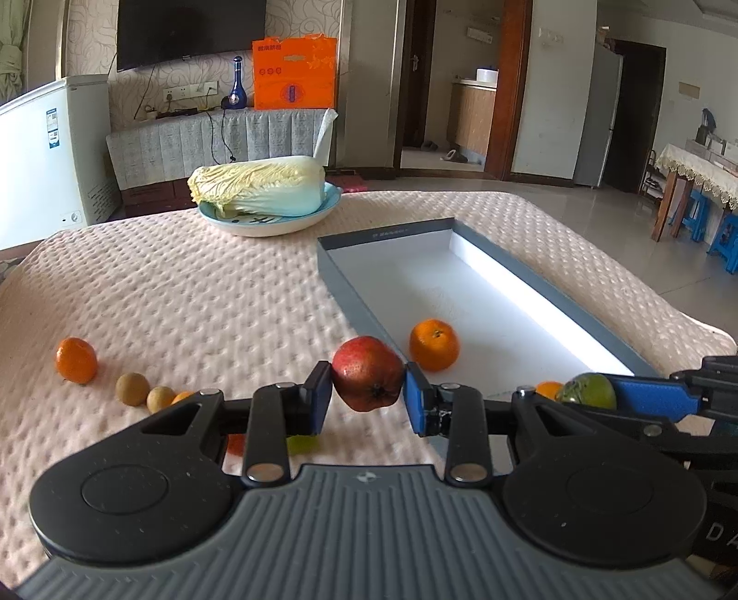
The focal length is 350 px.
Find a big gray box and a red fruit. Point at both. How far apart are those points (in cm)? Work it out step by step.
Big gray box: pixel (461, 277), depth ≈ 36.8 cm
Red fruit: pixel (368, 380), depth ≈ 13.9 cm
Offset in the image plane ≈ 11.4 cm
Depth offset = 36.8 - 13.9 = 22.9 cm
Total distance = √(offset in the image plane² + depth offset²) = √(11.4² + 22.9²) = 25.6 cm
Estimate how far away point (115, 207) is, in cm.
160.1
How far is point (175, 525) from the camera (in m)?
0.041
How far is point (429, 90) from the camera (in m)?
3.082
